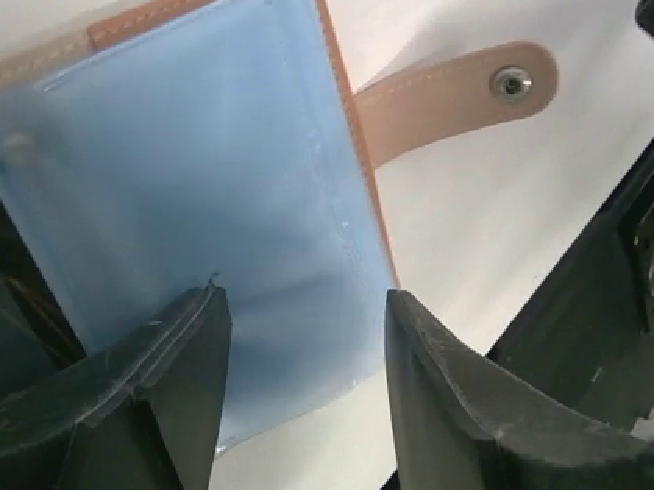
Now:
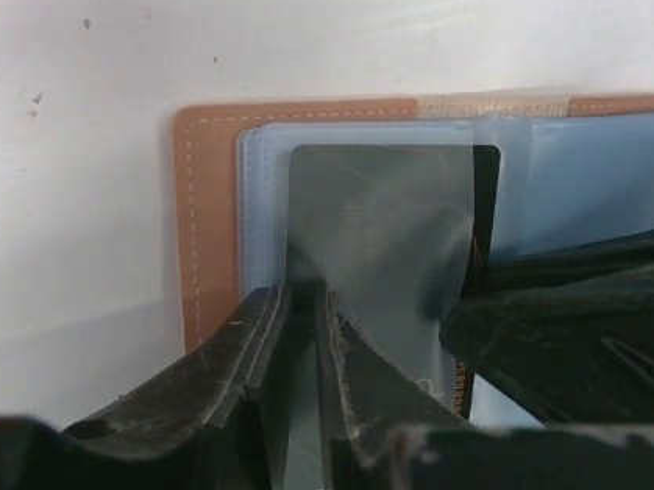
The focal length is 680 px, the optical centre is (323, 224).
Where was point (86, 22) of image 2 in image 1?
out of view
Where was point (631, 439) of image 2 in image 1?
on the gripper
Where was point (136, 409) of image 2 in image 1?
on the gripper
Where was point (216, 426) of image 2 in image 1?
on the gripper
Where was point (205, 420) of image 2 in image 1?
on the gripper
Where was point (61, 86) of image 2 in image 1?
out of view
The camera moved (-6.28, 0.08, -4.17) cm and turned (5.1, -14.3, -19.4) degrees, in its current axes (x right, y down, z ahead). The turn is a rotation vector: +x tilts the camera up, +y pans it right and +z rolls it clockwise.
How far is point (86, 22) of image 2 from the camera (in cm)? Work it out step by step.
Same point in image 1: out of view, so can't triangulate
Estimated depth: about 12.9 cm
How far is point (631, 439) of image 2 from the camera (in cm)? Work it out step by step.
Same point in image 1: it moves with the camera, so can't triangulate
Estimated depth: about 3.2 cm
